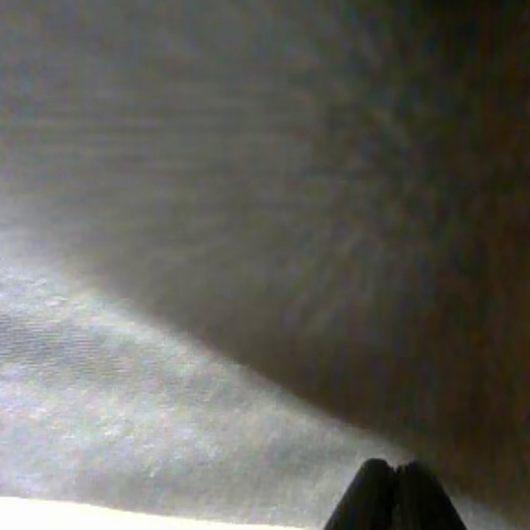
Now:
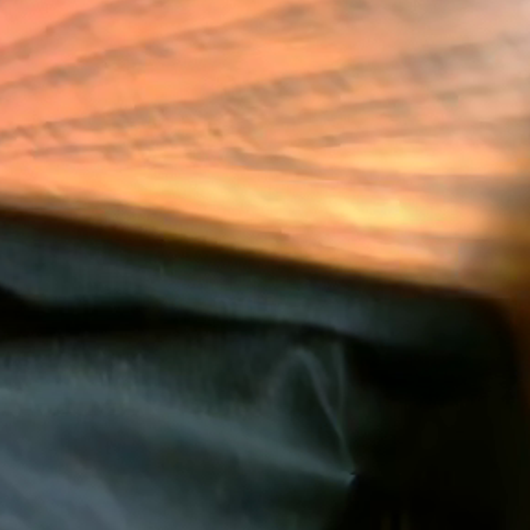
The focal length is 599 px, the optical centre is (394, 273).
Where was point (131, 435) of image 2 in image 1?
out of view
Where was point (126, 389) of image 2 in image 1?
out of view
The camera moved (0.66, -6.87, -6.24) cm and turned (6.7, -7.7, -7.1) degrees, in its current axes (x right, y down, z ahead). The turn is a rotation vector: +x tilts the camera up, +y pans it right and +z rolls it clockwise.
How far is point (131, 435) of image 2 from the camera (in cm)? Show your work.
In image 1: out of view, so can't triangulate
Depth by eye ≈ 13.5 cm
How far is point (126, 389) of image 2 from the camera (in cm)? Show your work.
In image 1: out of view, so can't triangulate
Depth by eye ≈ 12.4 cm
